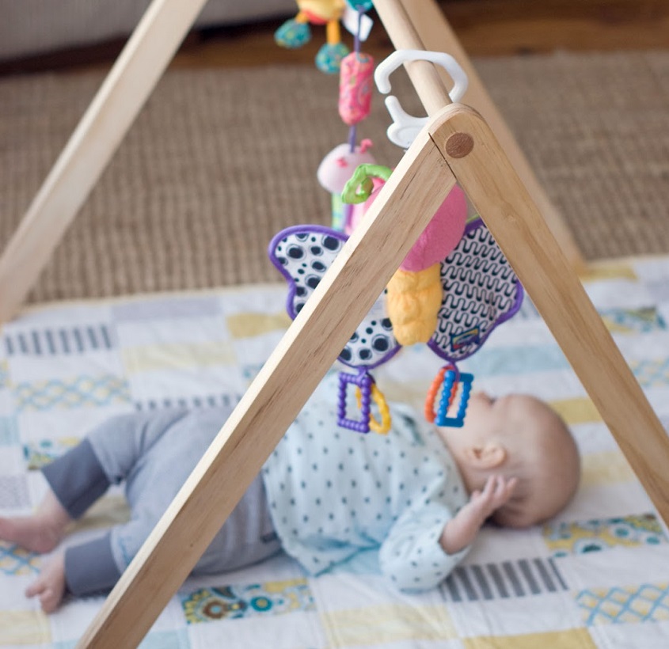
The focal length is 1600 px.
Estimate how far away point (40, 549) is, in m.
1.683
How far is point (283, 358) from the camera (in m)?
1.350
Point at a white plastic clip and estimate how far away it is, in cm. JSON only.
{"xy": [396, 111], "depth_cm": 137.4}
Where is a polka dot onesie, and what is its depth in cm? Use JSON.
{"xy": [363, 493], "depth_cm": 167.9}
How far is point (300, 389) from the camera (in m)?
1.369
